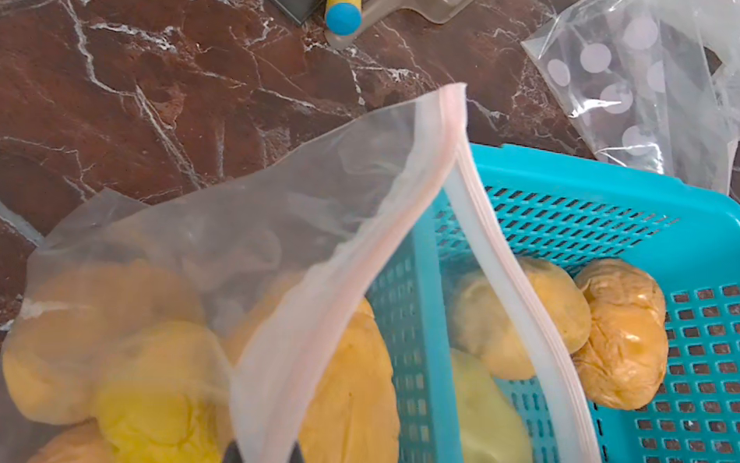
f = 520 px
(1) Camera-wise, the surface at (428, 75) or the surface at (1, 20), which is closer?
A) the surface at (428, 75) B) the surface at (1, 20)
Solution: B) the surface at (1, 20)
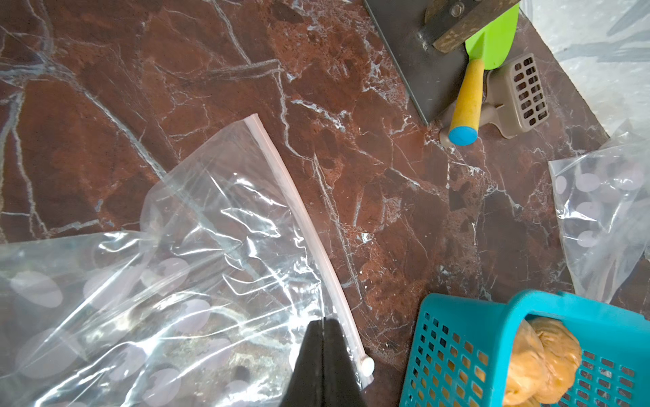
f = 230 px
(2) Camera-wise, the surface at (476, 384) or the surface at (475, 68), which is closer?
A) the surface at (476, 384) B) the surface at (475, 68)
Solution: A) the surface at (476, 384)
